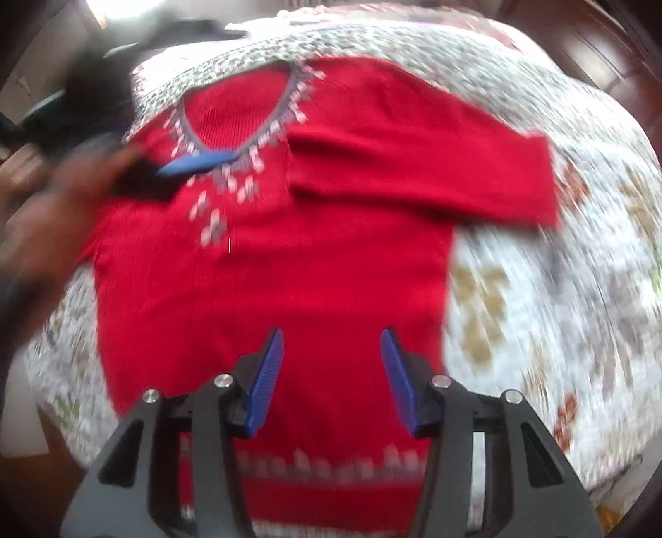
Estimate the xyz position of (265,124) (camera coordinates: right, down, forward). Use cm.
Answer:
(-7.4, -16.1, 23.9)

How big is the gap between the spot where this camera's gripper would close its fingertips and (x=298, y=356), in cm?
7.8

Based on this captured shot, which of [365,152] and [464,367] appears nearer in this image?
[464,367]

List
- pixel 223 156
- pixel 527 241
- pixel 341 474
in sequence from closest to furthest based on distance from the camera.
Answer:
pixel 341 474 < pixel 527 241 < pixel 223 156

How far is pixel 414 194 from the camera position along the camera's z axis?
21.0cm

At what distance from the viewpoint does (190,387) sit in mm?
200

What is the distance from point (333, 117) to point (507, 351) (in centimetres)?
28.0

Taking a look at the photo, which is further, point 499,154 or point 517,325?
point 499,154

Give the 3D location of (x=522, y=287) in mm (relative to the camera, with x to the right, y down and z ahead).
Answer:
(179, 15, 189)

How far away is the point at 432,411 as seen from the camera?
68 millimetres

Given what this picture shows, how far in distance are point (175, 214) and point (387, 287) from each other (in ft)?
0.766

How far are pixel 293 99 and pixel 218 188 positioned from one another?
131 mm

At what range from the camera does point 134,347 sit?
21.3 centimetres

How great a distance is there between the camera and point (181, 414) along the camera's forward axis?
0.062 meters

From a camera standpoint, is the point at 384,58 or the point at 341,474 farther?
the point at 384,58

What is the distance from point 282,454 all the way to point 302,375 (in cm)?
8.3

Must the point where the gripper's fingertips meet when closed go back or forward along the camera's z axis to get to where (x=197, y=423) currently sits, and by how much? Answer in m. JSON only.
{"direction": "back", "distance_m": 0.072}

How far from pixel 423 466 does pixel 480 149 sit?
1.043ft

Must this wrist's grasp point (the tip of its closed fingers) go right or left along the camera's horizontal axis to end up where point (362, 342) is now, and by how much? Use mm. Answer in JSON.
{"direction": "right", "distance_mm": 22}

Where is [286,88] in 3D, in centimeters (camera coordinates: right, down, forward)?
(-5.4, -21.5, 23.9)

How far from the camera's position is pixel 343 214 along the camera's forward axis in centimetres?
21.6

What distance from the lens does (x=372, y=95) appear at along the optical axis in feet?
0.729

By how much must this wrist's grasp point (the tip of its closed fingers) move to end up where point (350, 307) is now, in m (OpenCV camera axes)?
(0.013, -0.008, 0.071)

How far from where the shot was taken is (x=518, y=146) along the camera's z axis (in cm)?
21.6

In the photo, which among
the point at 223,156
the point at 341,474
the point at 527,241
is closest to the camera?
the point at 341,474

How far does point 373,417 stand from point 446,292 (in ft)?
0.395

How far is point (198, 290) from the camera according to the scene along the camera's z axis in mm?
217
